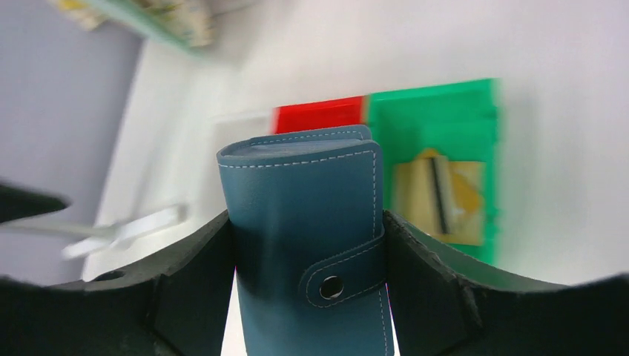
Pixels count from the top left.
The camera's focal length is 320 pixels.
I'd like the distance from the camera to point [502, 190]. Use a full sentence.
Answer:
Relative to the camera, point [502, 190] sits at a depth of 12.7 in.
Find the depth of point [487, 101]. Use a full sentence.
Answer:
From where the picture was taken, point [487, 101] is about 10.9 in away.
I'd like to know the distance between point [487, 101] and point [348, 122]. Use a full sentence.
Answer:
A string stretched from point [487, 101] to point [348, 122] would measure 5.8 in.
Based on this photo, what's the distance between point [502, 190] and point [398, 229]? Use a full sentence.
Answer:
The distance of point [502, 190] from point [398, 229] is about 10.3 in.
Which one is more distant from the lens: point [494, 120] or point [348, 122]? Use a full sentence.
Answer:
Of point [494, 120] and point [348, 122], the one farther from the camera is point [348, 122].
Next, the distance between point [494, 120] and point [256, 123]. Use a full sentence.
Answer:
The actual distance between point [494, 120] and point [256, 123] is close to 11.4 in.
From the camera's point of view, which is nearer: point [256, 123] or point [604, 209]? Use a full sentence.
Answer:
In the depth comparison of point [256, 123] and point [604, 209], the closer one is point [604, 209].
